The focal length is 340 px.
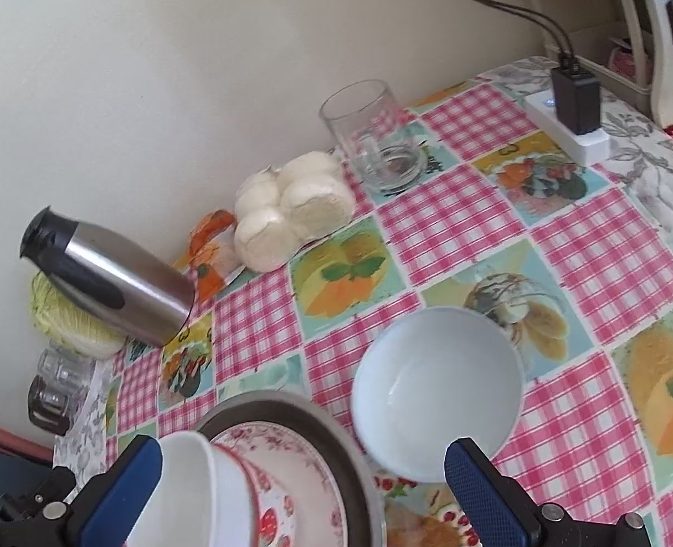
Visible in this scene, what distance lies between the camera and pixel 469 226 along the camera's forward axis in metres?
0.307

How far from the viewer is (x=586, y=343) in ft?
0.667

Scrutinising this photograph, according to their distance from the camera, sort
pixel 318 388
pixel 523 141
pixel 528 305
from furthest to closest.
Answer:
pixel 523 141
pixel 318 388
pixel 528 305

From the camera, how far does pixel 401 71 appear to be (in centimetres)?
46.9

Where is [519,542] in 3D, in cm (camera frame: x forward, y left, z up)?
(5.1, -4.5, -5.7)

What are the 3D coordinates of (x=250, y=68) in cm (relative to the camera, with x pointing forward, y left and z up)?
(42.1, 11.3, 30.5)

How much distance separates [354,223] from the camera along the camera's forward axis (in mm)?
393

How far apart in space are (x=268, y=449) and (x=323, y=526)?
0.078 metres

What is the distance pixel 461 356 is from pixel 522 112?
340 millimetres

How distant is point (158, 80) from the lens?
38.8 centimetres

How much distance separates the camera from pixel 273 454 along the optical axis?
0.239 m

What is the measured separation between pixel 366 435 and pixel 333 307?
0.154 m

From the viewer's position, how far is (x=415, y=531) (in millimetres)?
189

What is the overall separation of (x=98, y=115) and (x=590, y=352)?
64.6cm

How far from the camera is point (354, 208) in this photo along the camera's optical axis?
14.99 inches

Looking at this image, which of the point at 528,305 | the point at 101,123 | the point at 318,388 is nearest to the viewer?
the point at 528,305

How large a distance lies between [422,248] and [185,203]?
1.371 feet

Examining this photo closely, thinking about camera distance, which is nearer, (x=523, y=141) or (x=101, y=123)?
(x=523, y=141)

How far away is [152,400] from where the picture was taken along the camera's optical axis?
15.99 inches

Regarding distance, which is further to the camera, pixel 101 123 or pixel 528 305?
pixel 101 123

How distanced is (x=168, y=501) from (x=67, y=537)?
133mm

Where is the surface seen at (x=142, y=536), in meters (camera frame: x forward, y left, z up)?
(0.134, 0.116, -0.155)

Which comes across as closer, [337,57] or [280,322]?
[280,322]
